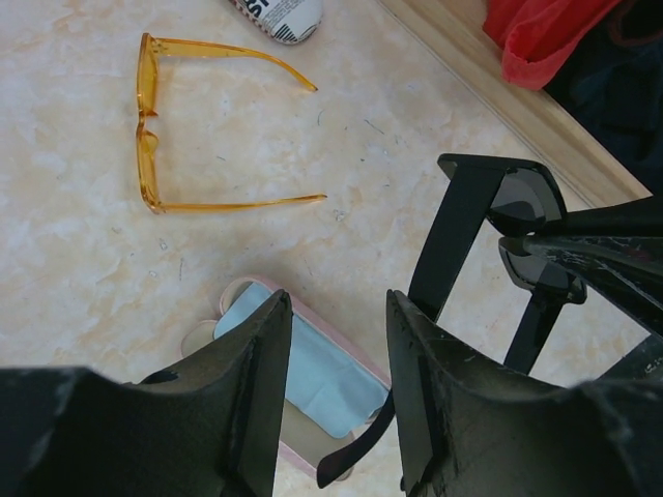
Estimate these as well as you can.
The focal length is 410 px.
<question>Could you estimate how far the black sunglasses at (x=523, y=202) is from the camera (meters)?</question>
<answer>It's roughly 0.168m from the lens.</answer>
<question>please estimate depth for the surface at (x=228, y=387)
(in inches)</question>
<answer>That's 2.7in.</answer>
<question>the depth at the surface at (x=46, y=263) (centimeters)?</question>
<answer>It's about 31.1cm away.</answer>
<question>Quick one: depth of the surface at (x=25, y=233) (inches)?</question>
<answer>12.3in from the camera.</answer>
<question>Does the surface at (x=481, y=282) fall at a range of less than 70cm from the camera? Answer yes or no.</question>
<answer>Yes</answer>
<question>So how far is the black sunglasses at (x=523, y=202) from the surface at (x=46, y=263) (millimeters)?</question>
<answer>Looks like 338mm.</answer>
